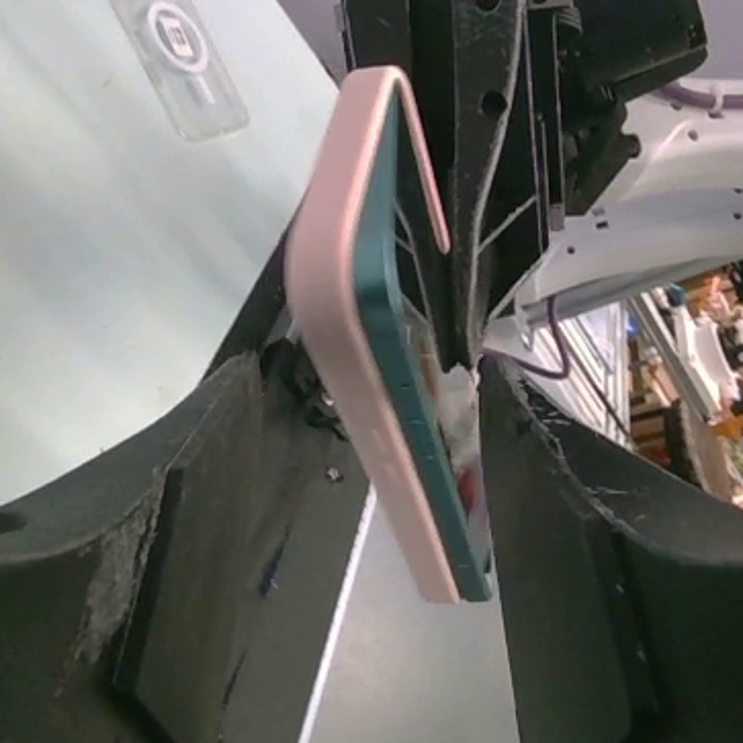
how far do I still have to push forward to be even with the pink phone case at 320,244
The pink phone case at 320,244 is 0.8 inches ahead.

